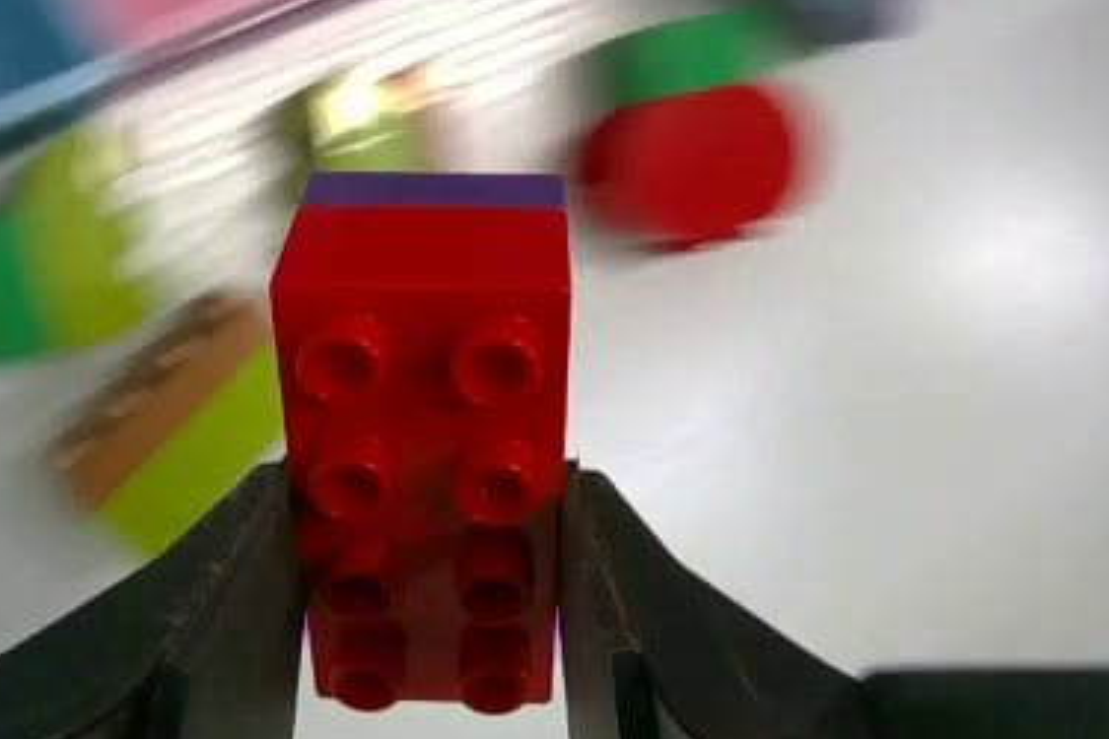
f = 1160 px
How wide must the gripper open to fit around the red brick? 3.1 centimetres
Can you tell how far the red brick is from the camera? 13.0 centimetres
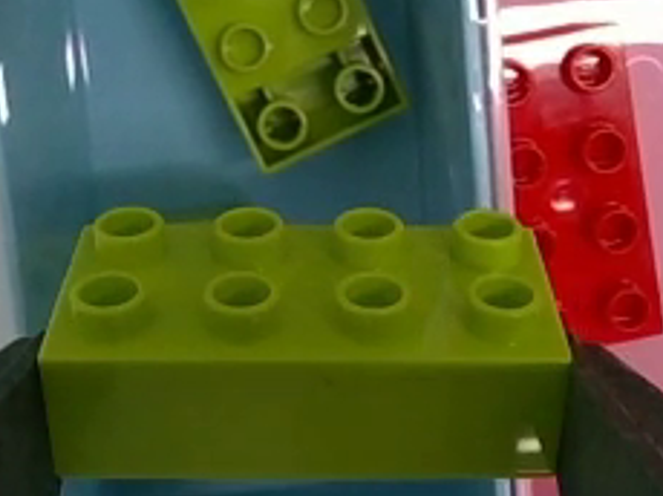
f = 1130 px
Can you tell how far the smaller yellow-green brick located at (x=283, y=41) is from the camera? 21.3 centimetres
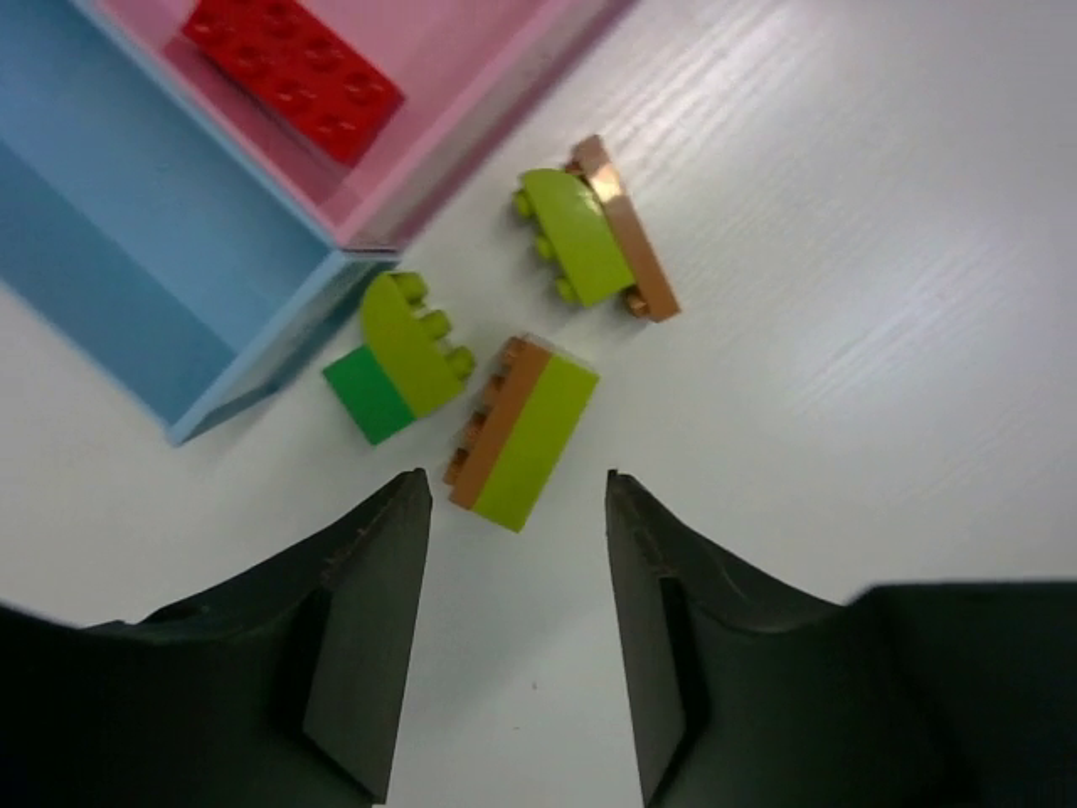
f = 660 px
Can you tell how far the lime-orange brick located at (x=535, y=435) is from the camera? 22.8 centimetres
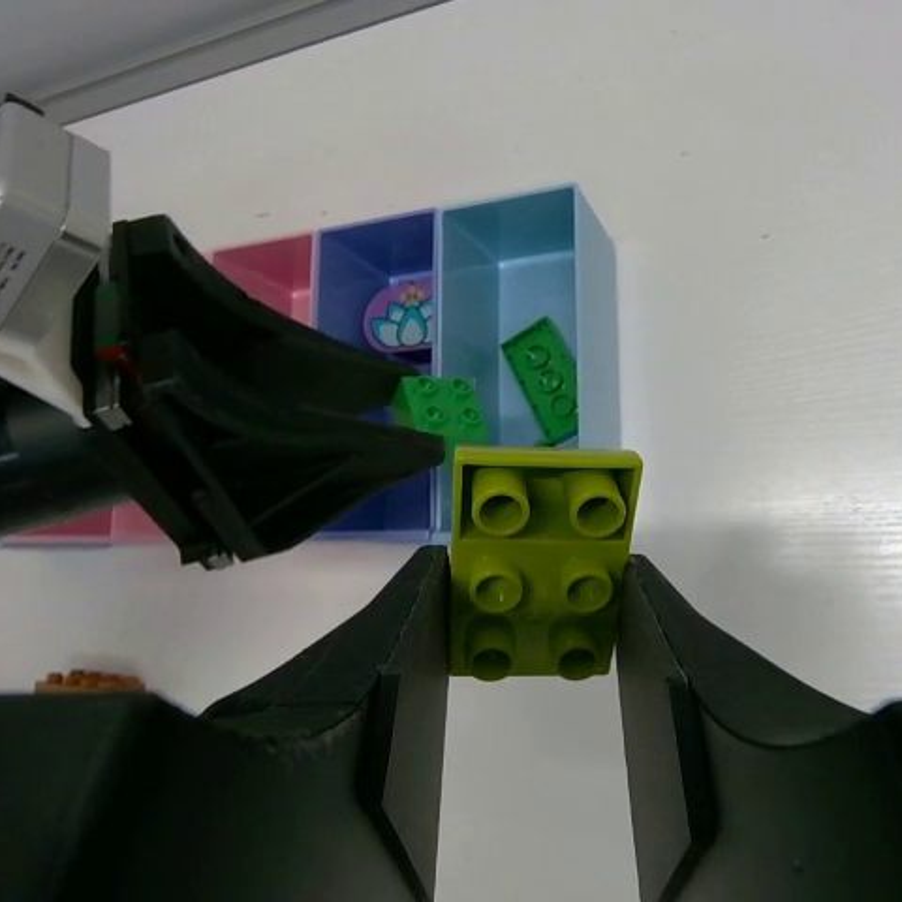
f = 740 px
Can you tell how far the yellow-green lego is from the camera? 12.9 centimetres
